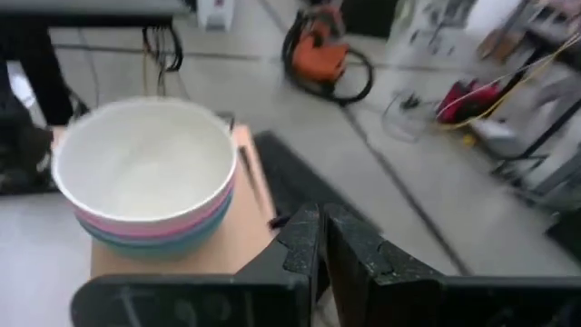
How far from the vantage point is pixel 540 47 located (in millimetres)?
2322

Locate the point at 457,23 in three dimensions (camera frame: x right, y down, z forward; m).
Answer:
(2.551, -2.206, 4.515)

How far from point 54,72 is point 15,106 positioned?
1.414ft

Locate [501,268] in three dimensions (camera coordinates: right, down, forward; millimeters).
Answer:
(1275, 633, 1782)

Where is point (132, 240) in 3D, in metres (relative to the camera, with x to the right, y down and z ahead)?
(-0.133, 0.062, 0.241)

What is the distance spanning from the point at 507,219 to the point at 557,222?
0.938ft

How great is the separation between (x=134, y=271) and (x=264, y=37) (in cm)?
334.3

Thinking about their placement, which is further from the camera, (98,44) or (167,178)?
(98,44)

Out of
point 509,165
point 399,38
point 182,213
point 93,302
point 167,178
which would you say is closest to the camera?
point 93,302

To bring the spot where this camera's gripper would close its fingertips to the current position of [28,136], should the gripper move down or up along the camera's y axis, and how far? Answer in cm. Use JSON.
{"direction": "up", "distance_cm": 6.2}

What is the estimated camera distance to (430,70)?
156.18 inches

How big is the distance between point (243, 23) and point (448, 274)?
320.2 centimetres

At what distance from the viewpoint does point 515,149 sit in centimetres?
265.8

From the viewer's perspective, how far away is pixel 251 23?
343.7 cm

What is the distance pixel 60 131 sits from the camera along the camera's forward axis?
516 millimetres

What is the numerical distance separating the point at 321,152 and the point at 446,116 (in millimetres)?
1511

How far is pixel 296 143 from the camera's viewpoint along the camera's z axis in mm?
2131

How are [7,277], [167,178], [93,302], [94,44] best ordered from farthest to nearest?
1. [94,44]
2. [7,277]
3. [167,178]
4. [93,302]

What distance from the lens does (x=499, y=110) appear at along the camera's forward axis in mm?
3004

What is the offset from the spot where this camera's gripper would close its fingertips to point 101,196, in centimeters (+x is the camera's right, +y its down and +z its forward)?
(-18.9, 1.1, 16.1)

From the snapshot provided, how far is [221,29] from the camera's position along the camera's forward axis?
117.98 inches

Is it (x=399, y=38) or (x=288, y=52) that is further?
(x=399, y=38)

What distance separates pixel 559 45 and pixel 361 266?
292.2cm

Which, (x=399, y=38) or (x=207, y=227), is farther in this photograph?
(x=399, y=38)

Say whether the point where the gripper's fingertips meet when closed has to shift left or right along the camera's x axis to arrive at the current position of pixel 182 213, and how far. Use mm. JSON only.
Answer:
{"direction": "left", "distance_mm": 100}

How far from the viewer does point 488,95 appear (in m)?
2.704

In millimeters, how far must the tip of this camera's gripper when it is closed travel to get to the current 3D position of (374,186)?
2006
